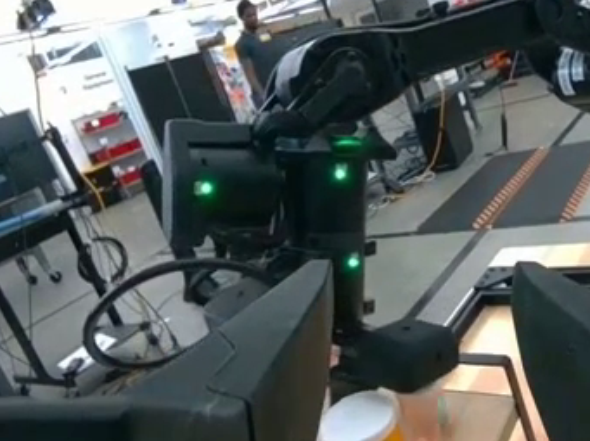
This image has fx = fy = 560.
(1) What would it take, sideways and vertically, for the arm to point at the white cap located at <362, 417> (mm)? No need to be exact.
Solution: left 17, then down 178
